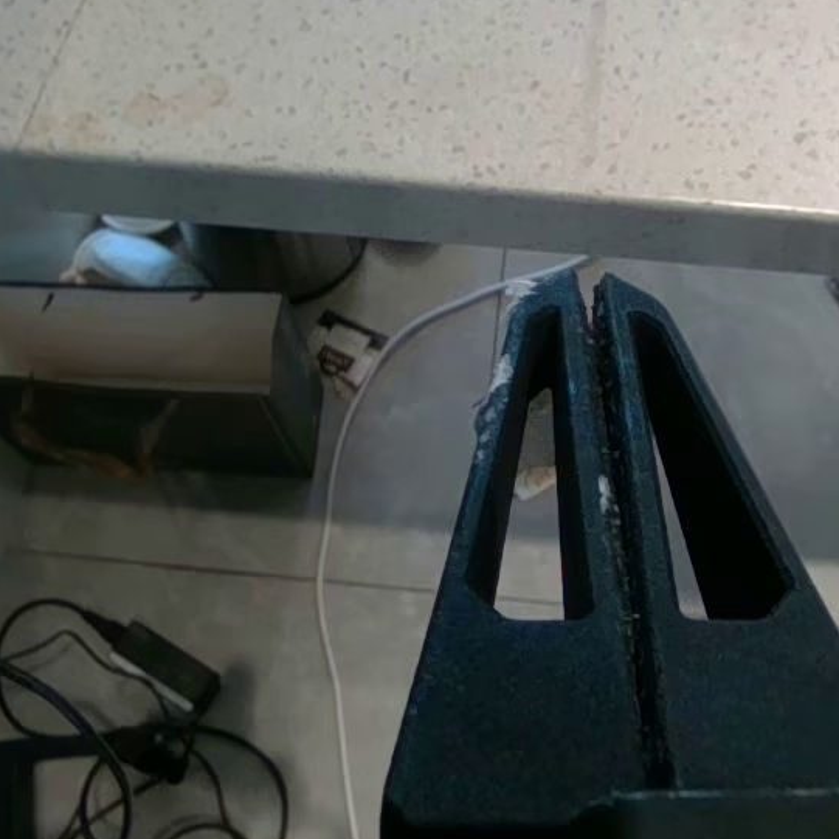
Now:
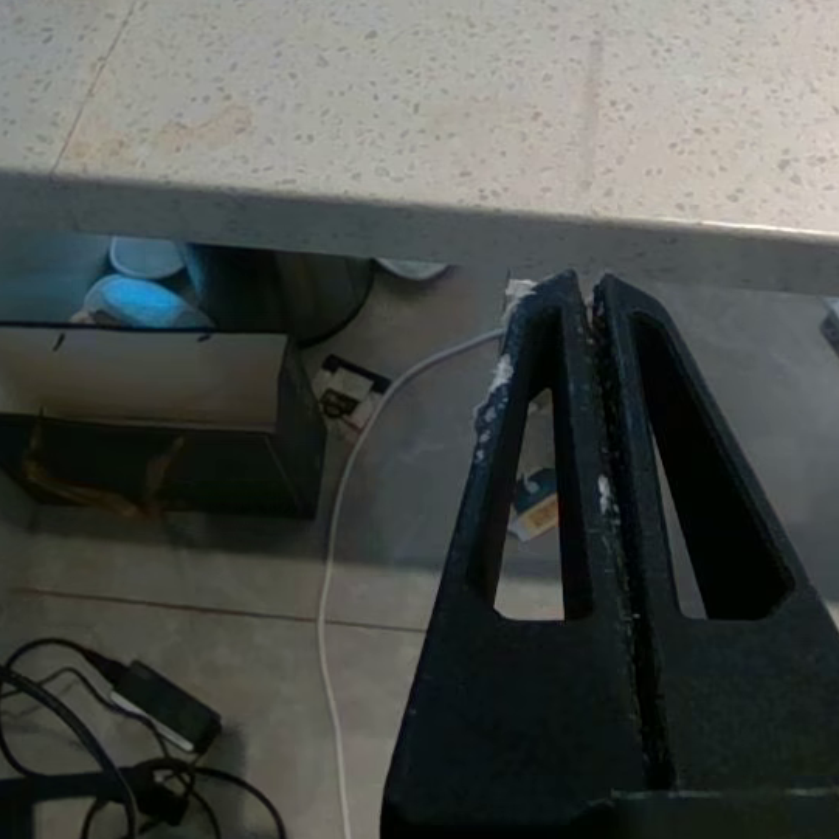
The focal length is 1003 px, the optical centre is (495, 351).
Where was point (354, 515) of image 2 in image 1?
[352, 473]
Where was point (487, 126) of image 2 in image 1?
[482, 96]
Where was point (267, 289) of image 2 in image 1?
[261, 244]
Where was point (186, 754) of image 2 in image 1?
[186, 714]
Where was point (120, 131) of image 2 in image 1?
[88, 103]
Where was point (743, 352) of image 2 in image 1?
[746, 307]
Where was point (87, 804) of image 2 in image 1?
[89, 763]
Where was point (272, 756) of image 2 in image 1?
[272, 714]
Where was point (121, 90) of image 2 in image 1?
[89, 58]
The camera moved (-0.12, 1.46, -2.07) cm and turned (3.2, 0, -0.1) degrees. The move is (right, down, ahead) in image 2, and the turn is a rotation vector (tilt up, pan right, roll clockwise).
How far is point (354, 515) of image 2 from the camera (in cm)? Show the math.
Match in image 1: (352, 473)
Lens distortion: small
With the camera's turn undone = (352, 473) rotated by (-3.2, 0, 0.1) degrees = (351, 530)
Parallax in y = 530 - 515 = 15 px
Pixels from centre = 530 - 351 = 179 px
Depth = (focal length * move down - pixels from centre * move ahead) / parallax = (1003 * 1.46 - 179 * (-2.07)) / 15 = (1464.38 - (-370.53)) / 15 = 1834.91 / 15 = 122.3 cm
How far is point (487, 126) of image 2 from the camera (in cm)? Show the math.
Match in image 1: (482, 96)
Lens distortion: small
With the camera's turn undone = (482, 96) rotated by (-3.2, 0, 0.1) degrees = (483, 155)
Parallax in y = 155 - 126 = 29 px
Pixels from centre = 155 - 351 = -196 px
Depth = (focal length * move down - pixels from centre * move ahead) / parallax = (1003 * 1.46 - (-196) * (-2.07)) / 29 = (1464.38 - 405.72) / 29 = 1058.66 / 29 = 36.5 cm
